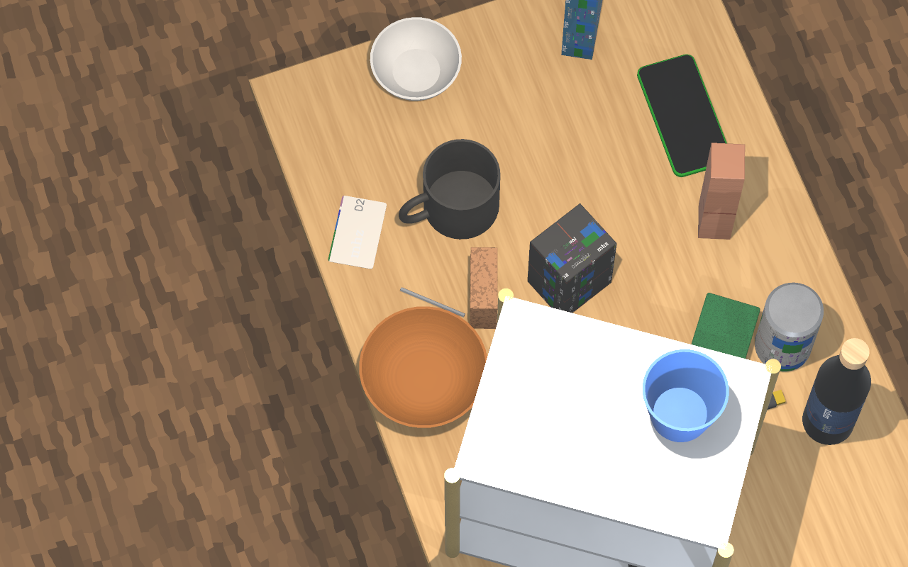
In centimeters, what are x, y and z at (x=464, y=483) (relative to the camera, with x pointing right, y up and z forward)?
(1.2, -21.6, 299.1)

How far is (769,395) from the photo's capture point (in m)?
2.957

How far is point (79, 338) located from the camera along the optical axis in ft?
13.196

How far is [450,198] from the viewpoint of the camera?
3.268 metres

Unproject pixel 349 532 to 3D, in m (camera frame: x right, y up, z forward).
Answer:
(-0.148, -0.354, 3.914)

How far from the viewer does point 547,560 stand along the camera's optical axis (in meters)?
3.101

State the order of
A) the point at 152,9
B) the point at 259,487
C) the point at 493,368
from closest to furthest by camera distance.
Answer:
the point at 493,368
the point at 259,487
the point at 152,9

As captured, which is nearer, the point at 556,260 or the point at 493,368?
the point at 493,368

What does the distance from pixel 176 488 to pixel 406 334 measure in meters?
0.851

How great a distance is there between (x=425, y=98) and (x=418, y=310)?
27.1cm

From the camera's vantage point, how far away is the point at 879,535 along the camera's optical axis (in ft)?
10.237

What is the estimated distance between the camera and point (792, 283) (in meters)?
3.105

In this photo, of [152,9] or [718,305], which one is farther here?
[152,9]

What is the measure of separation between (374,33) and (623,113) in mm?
964

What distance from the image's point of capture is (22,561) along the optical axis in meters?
3.899

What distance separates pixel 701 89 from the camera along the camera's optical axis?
3.315 metres

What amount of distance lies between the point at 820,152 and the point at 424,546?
1.269m
